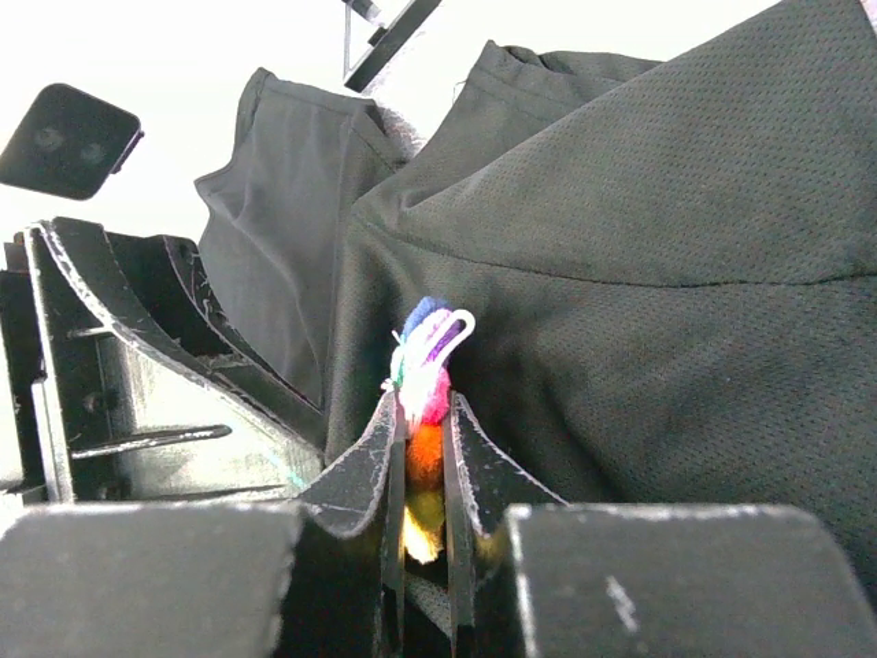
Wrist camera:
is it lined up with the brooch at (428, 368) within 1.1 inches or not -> Yes
